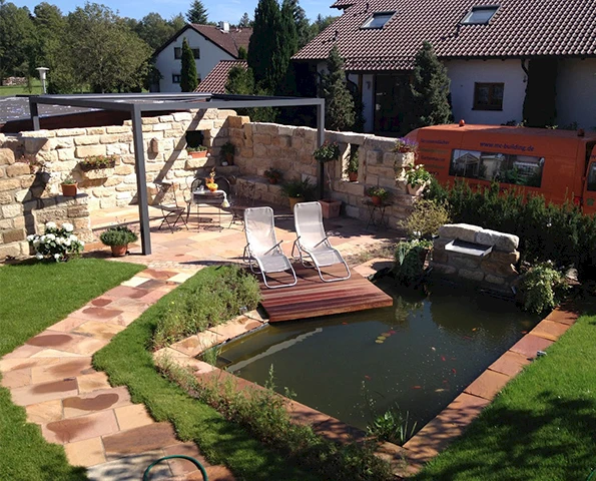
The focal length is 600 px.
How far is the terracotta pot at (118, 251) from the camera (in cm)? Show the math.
Edges: (110, 249), (128, 249)
Physical span ~ 27.9 cm
Span in the image = 128 - 110 = 18 px
Distance from the camera = focal length * physical span / span in the image = 600 * 27.9 / 18 = 930.0 cm
